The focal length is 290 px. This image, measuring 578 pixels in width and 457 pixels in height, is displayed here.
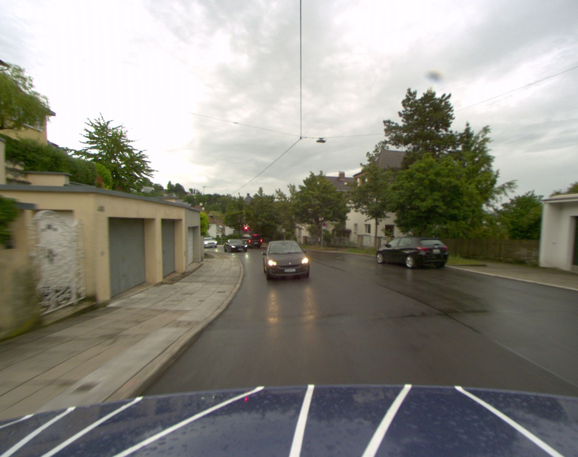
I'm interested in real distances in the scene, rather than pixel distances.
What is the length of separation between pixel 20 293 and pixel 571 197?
19.5 metres

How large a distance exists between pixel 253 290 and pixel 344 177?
147 feet

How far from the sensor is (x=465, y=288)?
8312 millimetres

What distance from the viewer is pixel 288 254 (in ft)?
40.3

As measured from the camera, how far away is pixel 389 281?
9853 mm

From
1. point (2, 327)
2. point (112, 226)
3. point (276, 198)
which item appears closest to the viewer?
point (2, 327)

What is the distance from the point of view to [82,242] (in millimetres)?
6255

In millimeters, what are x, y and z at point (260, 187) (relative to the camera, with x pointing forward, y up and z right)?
(47353, 6532, -4215)

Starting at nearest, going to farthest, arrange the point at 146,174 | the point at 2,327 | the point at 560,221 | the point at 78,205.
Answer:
the point at 2,327 → the point at 78,205 → the point at 560,221 → the point at 146,174

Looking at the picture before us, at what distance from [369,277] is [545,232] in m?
8.84

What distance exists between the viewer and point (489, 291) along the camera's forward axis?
790cm

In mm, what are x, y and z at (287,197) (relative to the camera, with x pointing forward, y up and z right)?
(37989, 4058, 91)

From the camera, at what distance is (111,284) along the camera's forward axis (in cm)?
762

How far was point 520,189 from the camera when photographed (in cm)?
1741

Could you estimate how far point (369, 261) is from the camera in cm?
1814

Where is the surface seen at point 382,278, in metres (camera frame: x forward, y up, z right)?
(10.59, -1.91, 3.61)

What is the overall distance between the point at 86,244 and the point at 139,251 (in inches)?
113

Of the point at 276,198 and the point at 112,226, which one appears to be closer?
the point at 112,226

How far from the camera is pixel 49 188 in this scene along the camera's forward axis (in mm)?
12300

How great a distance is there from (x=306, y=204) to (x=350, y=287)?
22117 mm

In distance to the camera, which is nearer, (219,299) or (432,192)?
(219,299)

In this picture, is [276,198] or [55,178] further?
[276,198]

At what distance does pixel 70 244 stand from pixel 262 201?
3953cm
